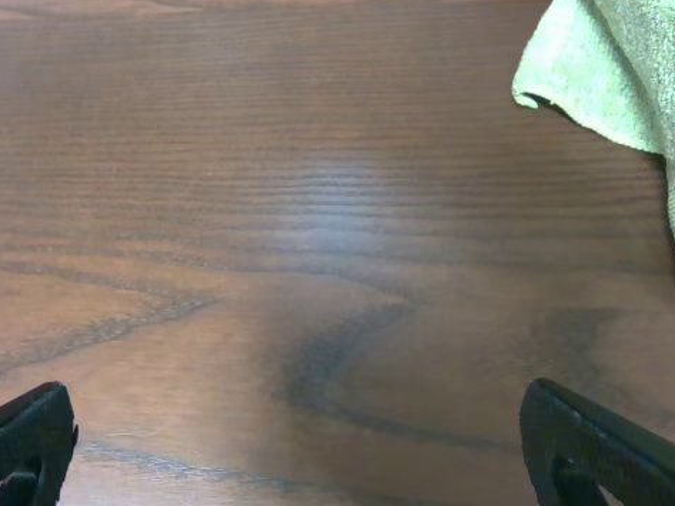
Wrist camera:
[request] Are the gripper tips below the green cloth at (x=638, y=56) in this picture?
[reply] yes
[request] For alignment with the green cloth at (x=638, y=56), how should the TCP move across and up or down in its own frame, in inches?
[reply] right: 5.5, up: 2.5
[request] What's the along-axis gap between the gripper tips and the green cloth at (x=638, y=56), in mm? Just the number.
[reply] 129
